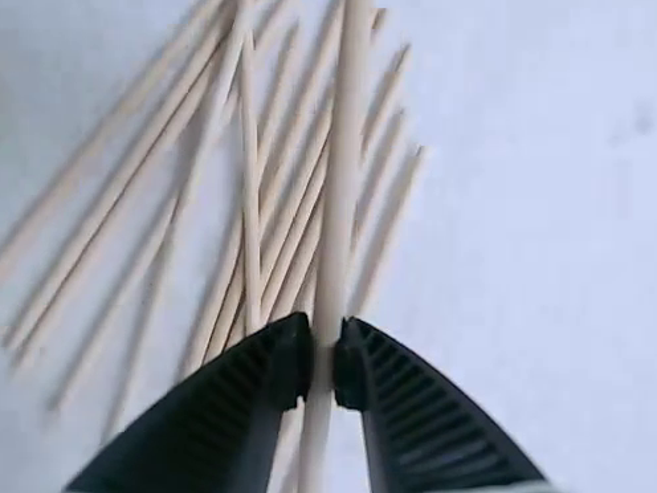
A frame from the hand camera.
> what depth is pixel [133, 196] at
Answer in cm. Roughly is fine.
24
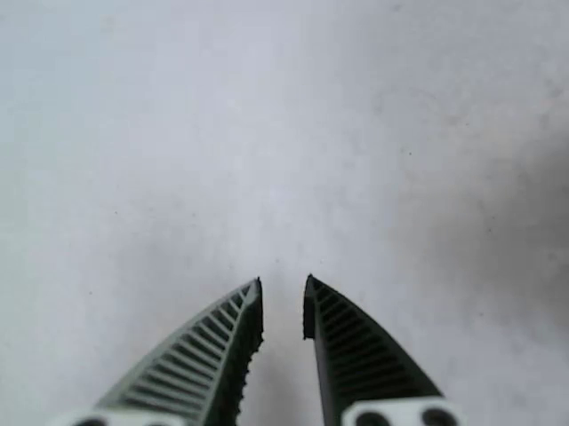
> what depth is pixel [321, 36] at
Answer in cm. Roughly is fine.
21
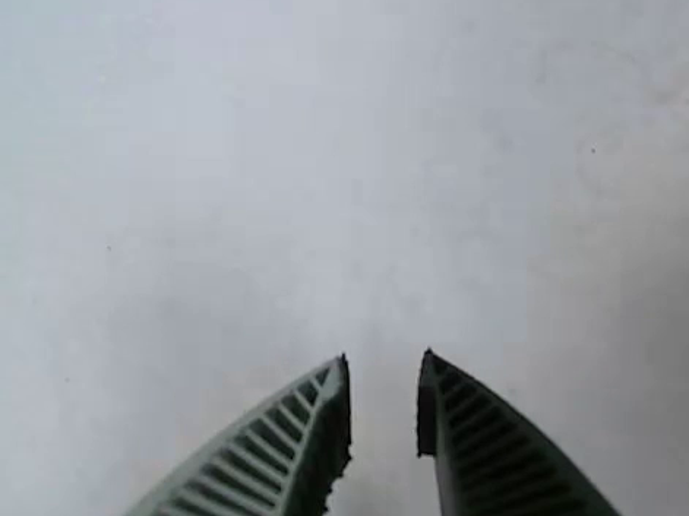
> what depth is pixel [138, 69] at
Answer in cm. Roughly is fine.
23
